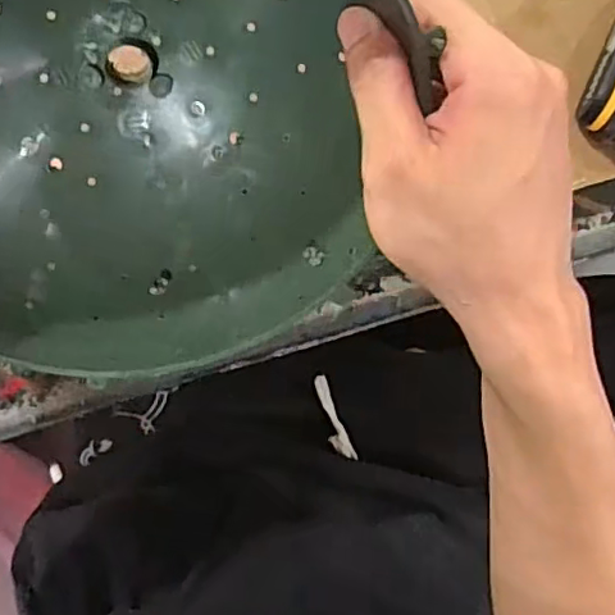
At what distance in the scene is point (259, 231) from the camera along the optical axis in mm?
342

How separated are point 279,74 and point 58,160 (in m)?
0.113

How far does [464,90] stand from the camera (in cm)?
23.9

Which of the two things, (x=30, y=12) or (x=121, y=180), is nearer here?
(x=30, y=12)

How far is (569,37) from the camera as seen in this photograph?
1.356ft

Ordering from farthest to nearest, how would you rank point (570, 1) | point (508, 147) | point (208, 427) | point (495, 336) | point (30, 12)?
point (208, 427) → point (570, 1) → point (30, 12) → point (495, 336) → point (508, 147)

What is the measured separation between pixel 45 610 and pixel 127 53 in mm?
330

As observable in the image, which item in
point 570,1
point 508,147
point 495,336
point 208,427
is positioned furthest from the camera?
point 208,427

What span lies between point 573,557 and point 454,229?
15.2cm

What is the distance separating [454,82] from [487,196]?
1.66 inches

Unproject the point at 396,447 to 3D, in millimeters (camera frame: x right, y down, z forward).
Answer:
(64, 100, 532)

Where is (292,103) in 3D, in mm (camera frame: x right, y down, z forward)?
(-7, -94, 324)

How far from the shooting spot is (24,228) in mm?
330

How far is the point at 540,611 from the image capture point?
0.327 metres

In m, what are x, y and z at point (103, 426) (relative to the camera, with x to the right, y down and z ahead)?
(-0.144, 0.082, 0.511)

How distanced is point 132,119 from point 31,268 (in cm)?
8.5

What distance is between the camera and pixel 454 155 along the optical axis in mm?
238

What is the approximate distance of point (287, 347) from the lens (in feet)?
1.361

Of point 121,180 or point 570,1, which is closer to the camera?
point 121,180

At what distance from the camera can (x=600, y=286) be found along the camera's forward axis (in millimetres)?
723

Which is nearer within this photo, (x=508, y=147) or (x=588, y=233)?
(x=508, y=147)

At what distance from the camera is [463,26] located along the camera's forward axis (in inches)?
9.57

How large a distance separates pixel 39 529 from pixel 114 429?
0.259 feet
